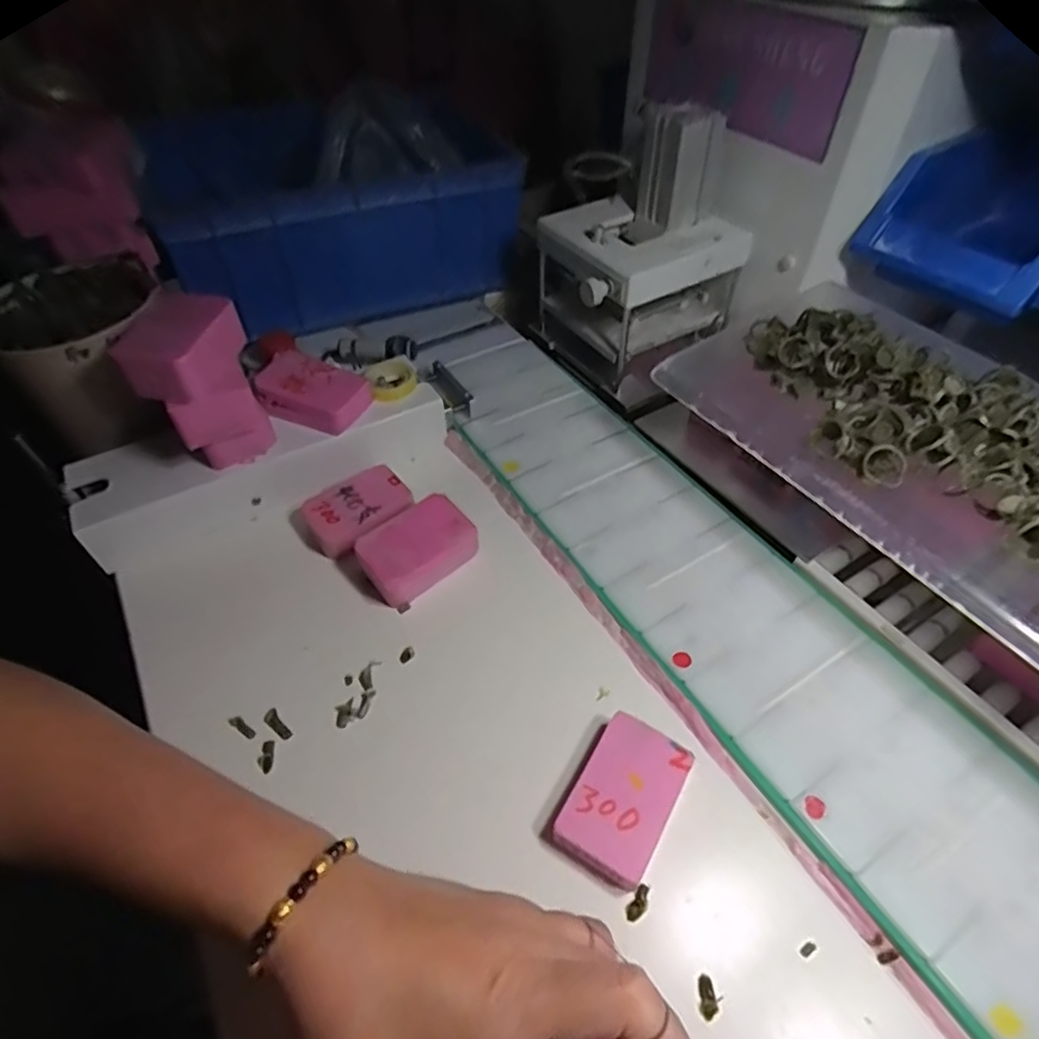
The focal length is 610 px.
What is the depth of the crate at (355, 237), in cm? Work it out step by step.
Opposite edges: (145, 218), (525, 173)
Actual span: about 39.3 cm
Span in the image = sqrt((525 - 145)^2 + (218 - 173)^2) = 383 px
Depth = focal length * actual span / span in the image = 610 * 39.3 / 383 = 62.6 cm
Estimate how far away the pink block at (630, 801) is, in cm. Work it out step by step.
Opposite edges: (662, 733), (586, 868)
Actual span: about 7.7 cm
Span in the image = sqrt((662 - 586)^2 + (868 - 733)^2) = 155 px
Depth = focal length * actual span / span in the image = 610 * 7.7 / 155 = 30.3 cm
